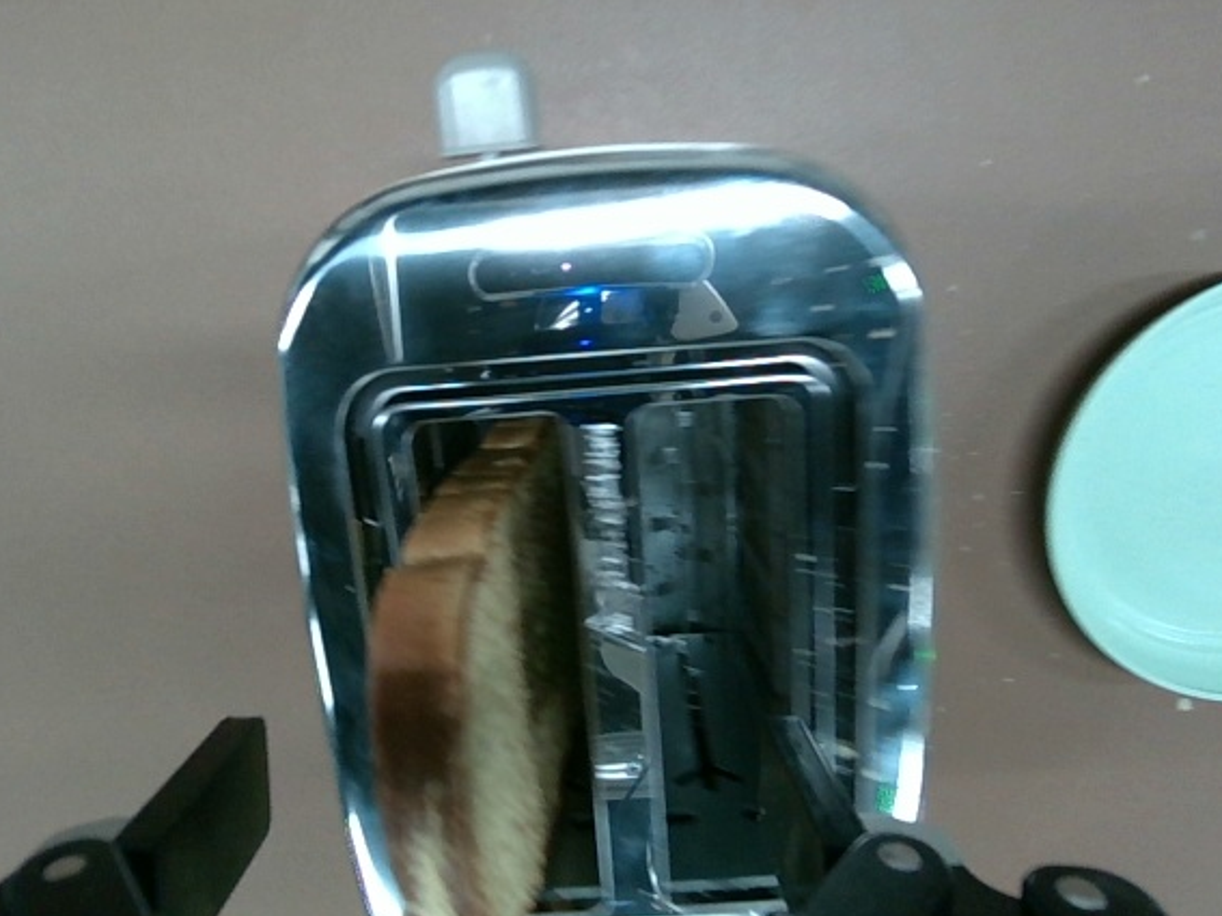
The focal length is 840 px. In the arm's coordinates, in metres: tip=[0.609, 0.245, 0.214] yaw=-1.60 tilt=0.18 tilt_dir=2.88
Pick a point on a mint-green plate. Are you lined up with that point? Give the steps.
Mint-green plate: pixel (1149, 501)
Where the gripper would land: (534, 631)
Offset right in the picture ≈ 0.262 m
Offset up in the picture ≈ -0.034 m, ignoring height (the point only appears above the landing spot because of the viewpoint)
Picture right, in the arm's axes = (cos(yaw), sin(yaw)) = (cos(-1.60), sin(-1.60)) = (-0.029, -1.000)
Picture up, in the arm's axes = (-sin(yaw), cos(yaw)) = (1.000, -0.029)
Move = offset right * picture right + offset up * picture up = 0.262 * (-0.029, -1.000) + (-0.034) * (1.000, -0.029) = (-0.042, -0.261) m
Target = tip + move = (0.609, 0.245) + (-0.042, -0.261) = (0.567, -0.016) m
Distance to move = sqrt((-0.042)^2 + (-0.261)^2) = 0.264 m
Lined up (within 0.02 m)? 0.264 >= 0.02, so no
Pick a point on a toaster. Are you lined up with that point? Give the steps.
Toaster: pixel (699, 307)
Where the gripper would land: (534, 631)
Offset right in the picture ≈ 0.039 m
Offset up in the picture ≈ 0.079 m
Picture right, in the arm's axes = (cos(yaw), sin(yaw)) = (cos(-1.60), sin(-1.60)) = (-0.029, -1.000)
Picture up, in the arm's axes = (-sin(yaw), cos(yaw)) = (1.000, -0.029)
Move = offset right * picture right + offset up * picture up = 0.039 * (-0.029, -1.000) + 0.079 * (1.000, -0.029) = (0.078, -0.041) m
Target = tip + move = (0.609, 0.245) + (0.078, -0.041) = (0.687, 0.204) m
Distance to move = sqrt(0.078^2 + (-0.041)^2) = 0.088 m
Lined up (within 0.02 m)? 0.088 >= 0.02, so no
